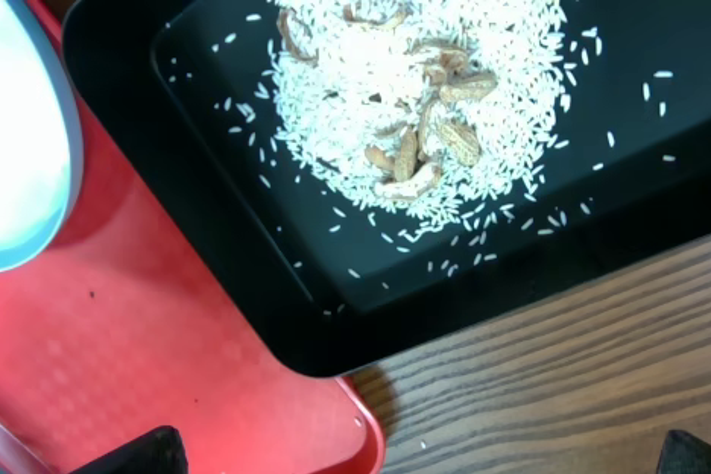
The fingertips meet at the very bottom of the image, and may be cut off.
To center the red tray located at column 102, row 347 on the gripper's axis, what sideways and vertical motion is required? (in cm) The sideways and vertical offset from the gripper's axis to the red tray located at column 102, row 347 is 20.6 centimetres to the left and 10.3 centimetres down.
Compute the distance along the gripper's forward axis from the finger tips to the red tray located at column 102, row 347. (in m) The red tray located at column 102, row 347 is 0.192 metres ahead.
